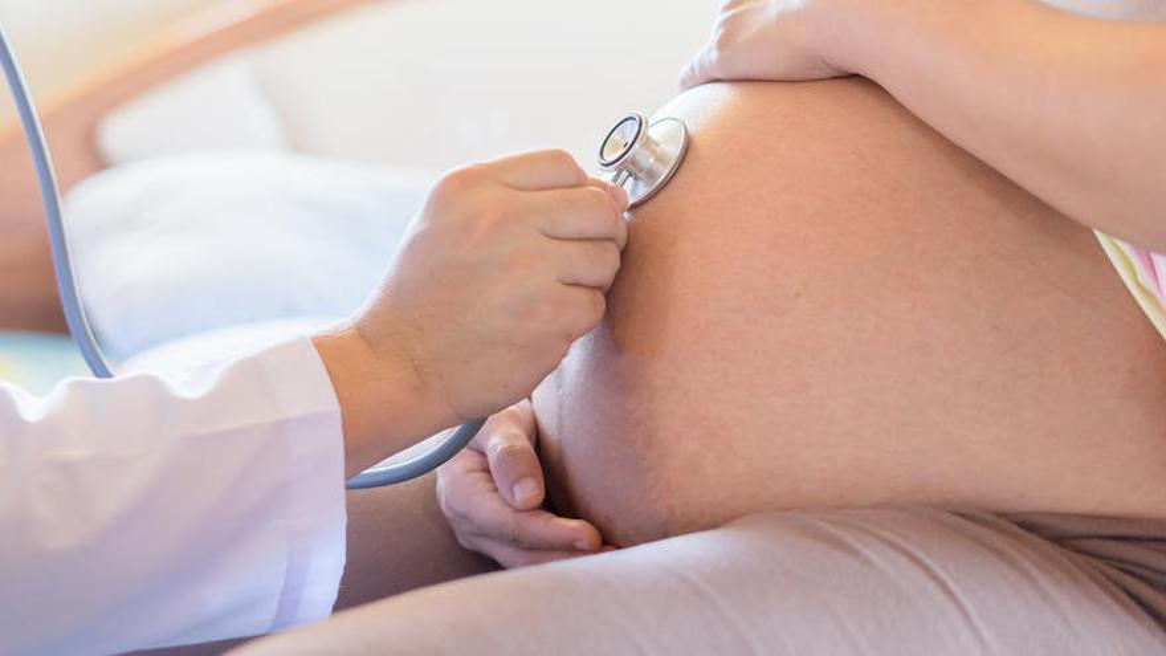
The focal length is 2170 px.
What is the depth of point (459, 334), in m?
0.82
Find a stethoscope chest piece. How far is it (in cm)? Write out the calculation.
Position in the image: (643, 154)
Endpoints: (612, 182), (681, 121)
Size in pixels = sqrt((681 - 612)^2 + (182 - 121)^2) = 92 px
Physical size: about 3.7 cm
Distance from the camera = focal length * physical size / size in pixels = 2170 * 3.7 / 92 = 87.3 cm
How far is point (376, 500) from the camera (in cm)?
93.0
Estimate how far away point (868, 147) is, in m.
0.84
